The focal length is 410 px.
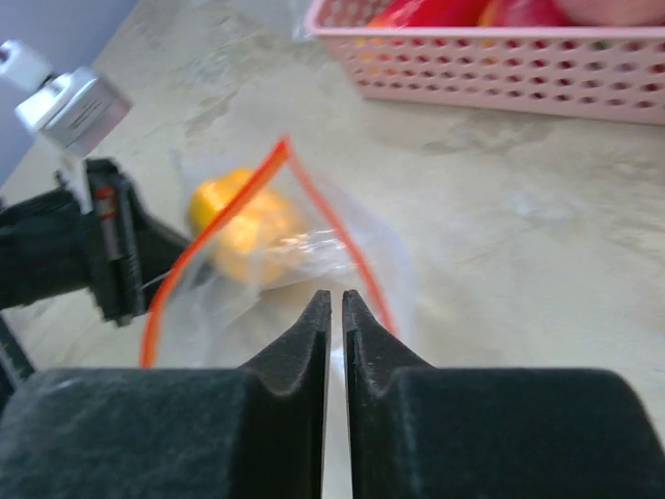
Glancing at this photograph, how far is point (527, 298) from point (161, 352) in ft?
0.921

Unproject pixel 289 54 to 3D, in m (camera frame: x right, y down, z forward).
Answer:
(-0.051, -0.205, 0.415)

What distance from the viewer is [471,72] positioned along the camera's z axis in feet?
0.876

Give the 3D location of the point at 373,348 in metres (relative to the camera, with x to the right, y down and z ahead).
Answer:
(0.008, 0.021, 0.090)

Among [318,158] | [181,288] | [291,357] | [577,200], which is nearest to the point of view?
[291,357]

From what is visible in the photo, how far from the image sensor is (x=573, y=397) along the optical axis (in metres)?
0.032

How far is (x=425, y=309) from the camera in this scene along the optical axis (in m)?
0.274

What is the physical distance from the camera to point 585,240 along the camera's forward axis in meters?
0.249

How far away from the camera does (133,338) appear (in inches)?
14.62

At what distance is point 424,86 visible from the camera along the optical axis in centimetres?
30.2

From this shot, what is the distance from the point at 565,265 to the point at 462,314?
0.226 ft

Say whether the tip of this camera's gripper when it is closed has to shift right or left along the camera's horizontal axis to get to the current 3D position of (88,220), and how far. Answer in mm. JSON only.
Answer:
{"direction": "left", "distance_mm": 143}

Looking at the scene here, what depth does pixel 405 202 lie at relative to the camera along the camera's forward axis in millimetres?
307

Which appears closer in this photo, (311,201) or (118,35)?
(311,201)

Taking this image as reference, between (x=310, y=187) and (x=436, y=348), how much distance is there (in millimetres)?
168

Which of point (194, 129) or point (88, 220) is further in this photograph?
point (194, 129)

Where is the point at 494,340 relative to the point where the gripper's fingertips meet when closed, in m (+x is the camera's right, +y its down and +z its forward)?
(0.097, 0.037, 0.102)

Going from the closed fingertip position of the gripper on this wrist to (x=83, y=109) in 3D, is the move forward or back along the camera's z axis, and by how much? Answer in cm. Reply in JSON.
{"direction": "forward", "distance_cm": 3.0}

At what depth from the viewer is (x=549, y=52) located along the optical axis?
0.226 meters

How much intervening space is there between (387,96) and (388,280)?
0.504ft

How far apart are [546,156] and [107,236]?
288 mm

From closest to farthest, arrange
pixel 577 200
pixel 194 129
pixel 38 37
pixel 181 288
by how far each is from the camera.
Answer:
pixel 577 200 < pixel 181 288 < pixel 194 129 < pixel 38 37

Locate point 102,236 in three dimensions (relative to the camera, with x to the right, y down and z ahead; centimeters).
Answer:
(-14.1, -1.1, 24.0)

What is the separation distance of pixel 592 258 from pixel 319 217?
0.191 meters

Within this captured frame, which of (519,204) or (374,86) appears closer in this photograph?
(519,204)

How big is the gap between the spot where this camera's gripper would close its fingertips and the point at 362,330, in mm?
47

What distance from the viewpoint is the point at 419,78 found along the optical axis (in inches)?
11.58
